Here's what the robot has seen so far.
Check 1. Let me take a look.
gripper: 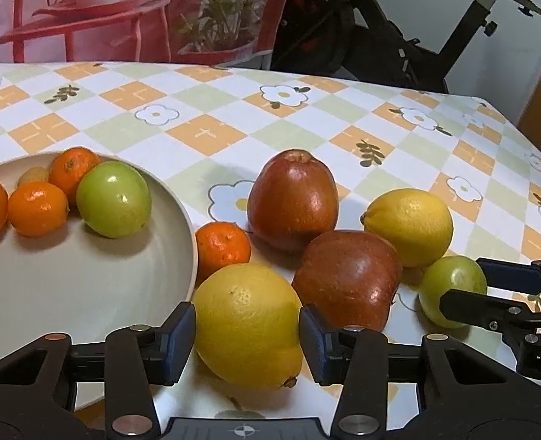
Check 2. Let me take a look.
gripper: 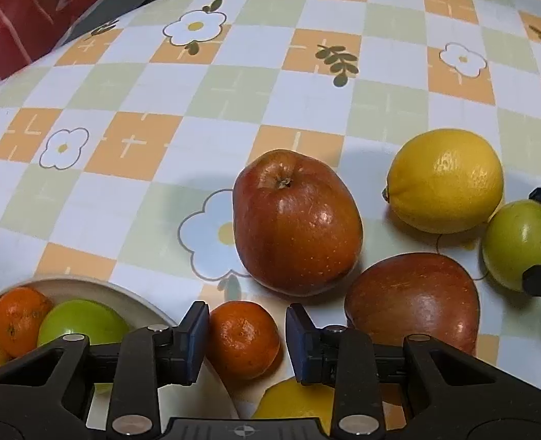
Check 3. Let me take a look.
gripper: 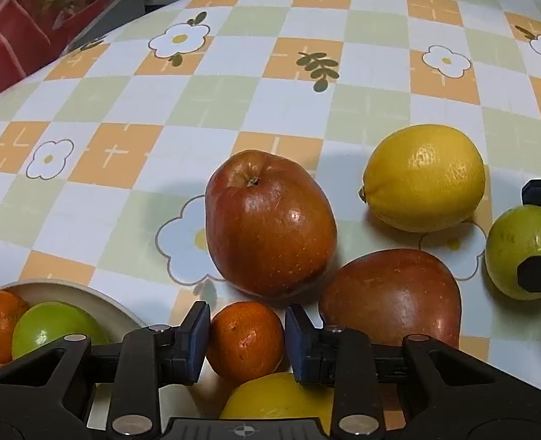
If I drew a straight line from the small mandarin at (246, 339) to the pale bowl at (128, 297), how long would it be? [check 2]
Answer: 6.1 cm.
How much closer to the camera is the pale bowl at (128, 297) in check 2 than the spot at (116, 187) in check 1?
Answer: 4.3 cm.
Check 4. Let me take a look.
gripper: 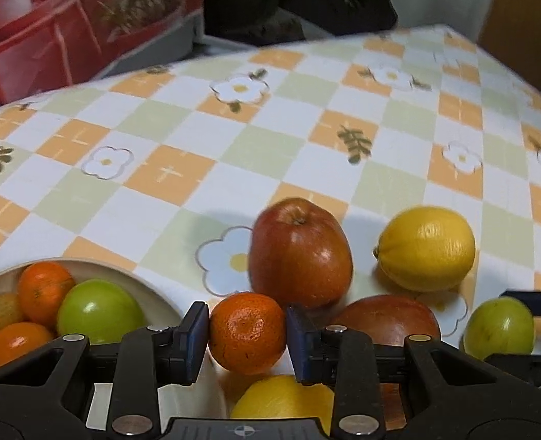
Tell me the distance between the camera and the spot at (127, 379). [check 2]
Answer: 7.6 cm.
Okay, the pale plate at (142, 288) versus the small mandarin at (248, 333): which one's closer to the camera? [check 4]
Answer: The small mandarin.
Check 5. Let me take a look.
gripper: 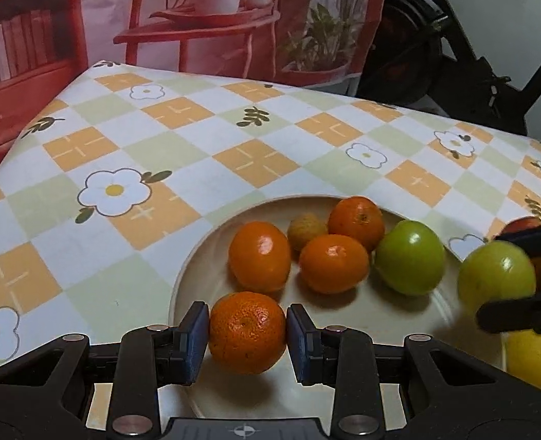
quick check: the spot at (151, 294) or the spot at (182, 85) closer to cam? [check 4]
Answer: The spot at (151, 294).
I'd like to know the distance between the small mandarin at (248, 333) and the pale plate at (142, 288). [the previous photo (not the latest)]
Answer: 8.4 cm.
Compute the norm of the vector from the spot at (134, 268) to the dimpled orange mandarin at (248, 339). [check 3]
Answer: 9.0 cm.
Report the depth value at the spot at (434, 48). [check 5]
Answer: 119.4 cm.
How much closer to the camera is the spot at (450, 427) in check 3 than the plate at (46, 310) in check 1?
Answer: 13.3 cm.
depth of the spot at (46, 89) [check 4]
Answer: 75.0 cm.
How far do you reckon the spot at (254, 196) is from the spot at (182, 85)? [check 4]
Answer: 17.2 cm.
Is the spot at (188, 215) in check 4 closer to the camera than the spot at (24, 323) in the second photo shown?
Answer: No.
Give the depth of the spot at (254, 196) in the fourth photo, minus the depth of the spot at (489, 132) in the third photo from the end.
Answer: 5.5 cm.
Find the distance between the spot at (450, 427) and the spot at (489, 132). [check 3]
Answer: 23.6 cm.
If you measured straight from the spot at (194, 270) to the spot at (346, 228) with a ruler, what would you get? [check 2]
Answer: 8.9 cm.
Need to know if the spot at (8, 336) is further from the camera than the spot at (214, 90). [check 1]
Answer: No.
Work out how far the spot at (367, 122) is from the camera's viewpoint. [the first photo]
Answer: 42.5 cm.
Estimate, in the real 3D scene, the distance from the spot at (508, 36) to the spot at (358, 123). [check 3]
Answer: 21.1 cm.
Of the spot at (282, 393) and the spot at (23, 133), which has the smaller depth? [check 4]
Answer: The spot at (282, 393).
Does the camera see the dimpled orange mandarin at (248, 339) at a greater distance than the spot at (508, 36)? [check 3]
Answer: No.
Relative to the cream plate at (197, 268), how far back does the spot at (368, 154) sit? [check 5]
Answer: 16.6 cm.
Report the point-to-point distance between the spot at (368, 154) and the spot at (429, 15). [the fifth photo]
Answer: 110.2 cm.
